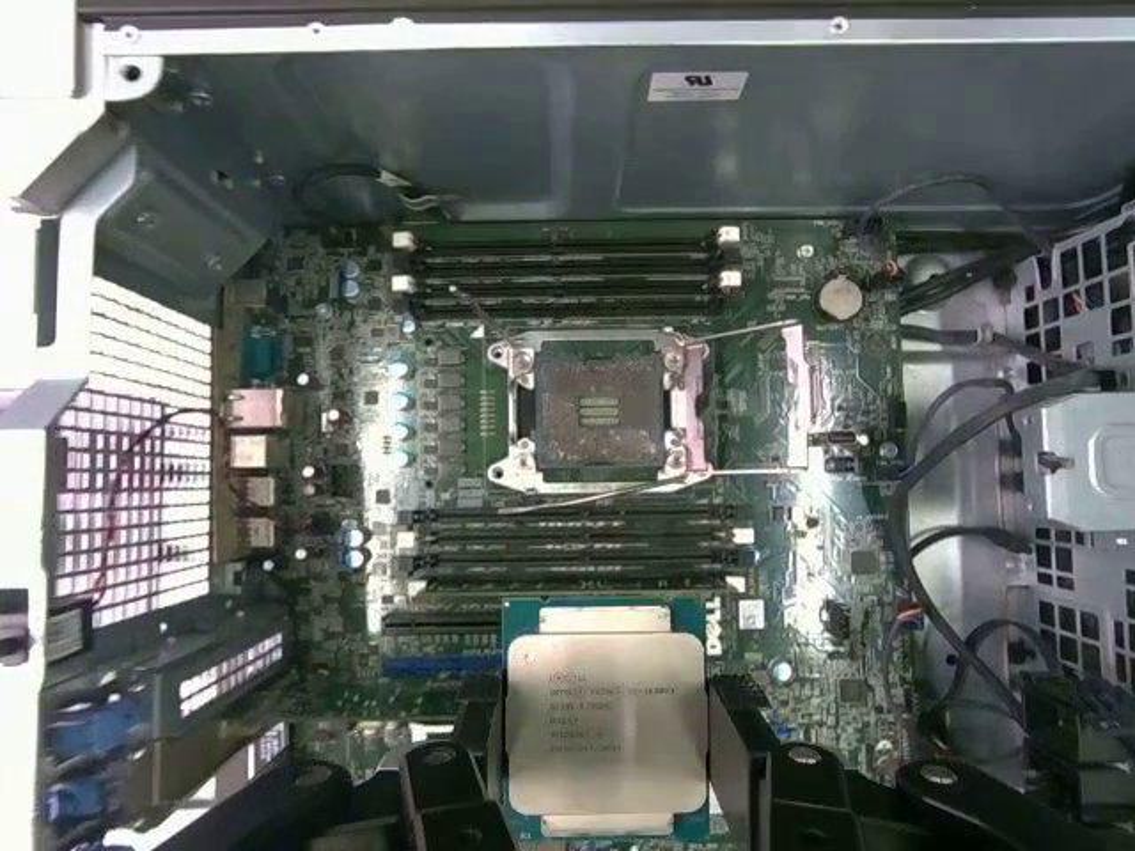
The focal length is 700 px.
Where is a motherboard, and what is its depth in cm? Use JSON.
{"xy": [573, 408], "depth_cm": 32.6}
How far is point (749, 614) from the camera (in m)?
0.322
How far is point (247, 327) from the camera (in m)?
0.320
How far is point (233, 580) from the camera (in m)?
0.297
